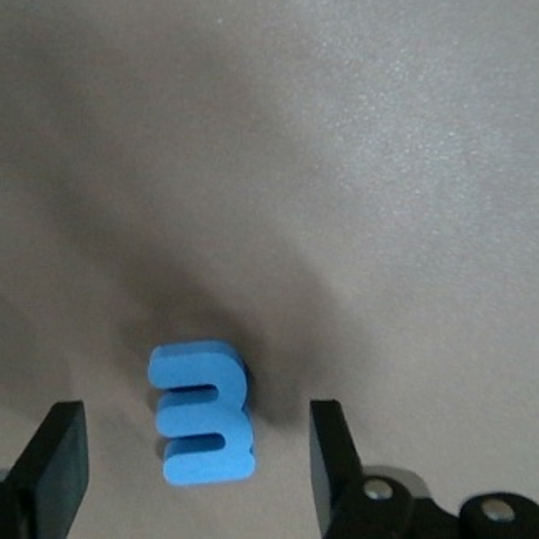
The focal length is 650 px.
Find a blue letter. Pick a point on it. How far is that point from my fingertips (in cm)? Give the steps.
Where the fingertips would meet: pixel (197, 430), depth ≈ 16.4 cm
Blue letter: pixel (200, 415), depth ≈ 15.7 cm
Forward = object depth - fingertip depth = 15.7 - 16.4 = -0.7 cm
Right of the fingertips ≈ 0.1 cm
Down from the fingertips ≈ -0.6 cm
Distance = sqrt(forward^2 + right^2 + down^2) = sqrt((-0.7)^2 + 0.1^2 + (-0.6)^2) = 0.9 cm
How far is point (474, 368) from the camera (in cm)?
16.7
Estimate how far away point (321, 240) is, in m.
0.159
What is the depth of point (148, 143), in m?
0.153
